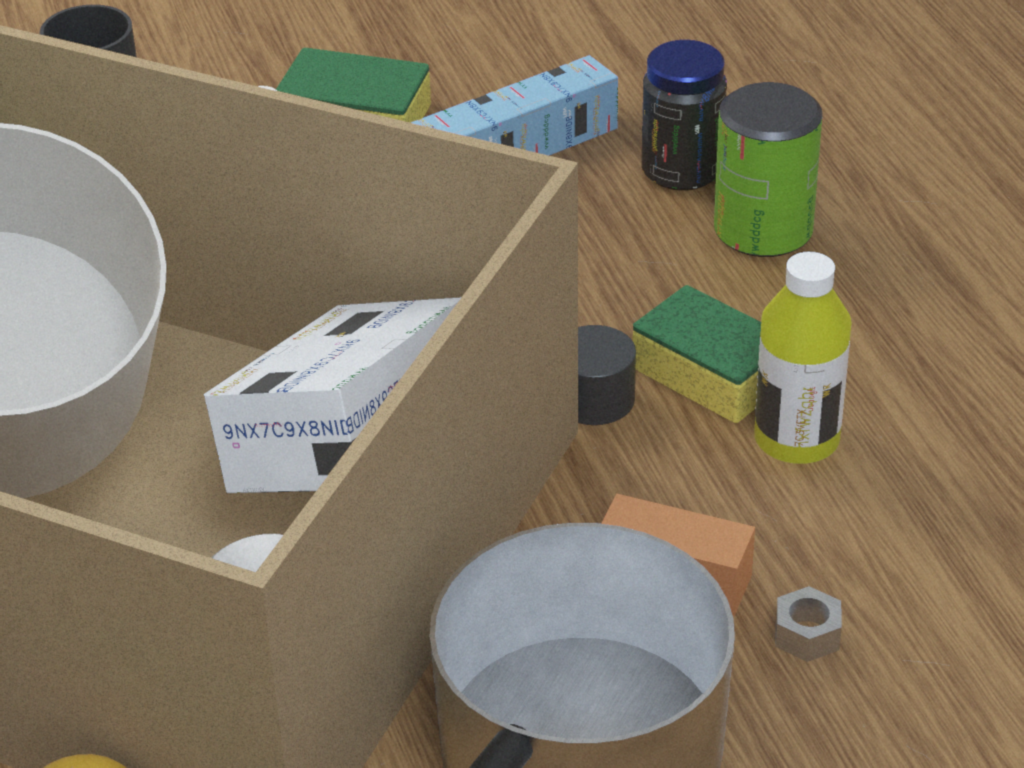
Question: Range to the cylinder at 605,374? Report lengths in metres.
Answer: Somewhere near 1.5 m.

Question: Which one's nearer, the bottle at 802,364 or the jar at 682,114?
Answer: It looks like the bottle is nearer.

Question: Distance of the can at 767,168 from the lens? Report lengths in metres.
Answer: Roughly 1.7 m.

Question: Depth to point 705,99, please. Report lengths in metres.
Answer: It's roughly 1.7 m from the lens.

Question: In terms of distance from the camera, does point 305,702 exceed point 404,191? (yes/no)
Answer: No

